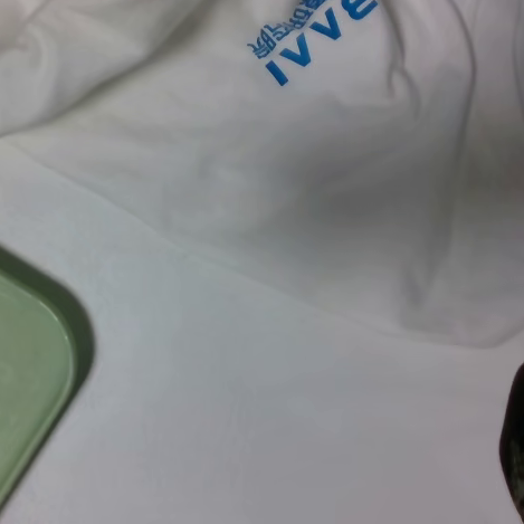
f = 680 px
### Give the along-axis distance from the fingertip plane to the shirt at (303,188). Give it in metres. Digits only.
0.177

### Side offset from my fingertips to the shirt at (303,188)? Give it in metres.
0.043 to the right

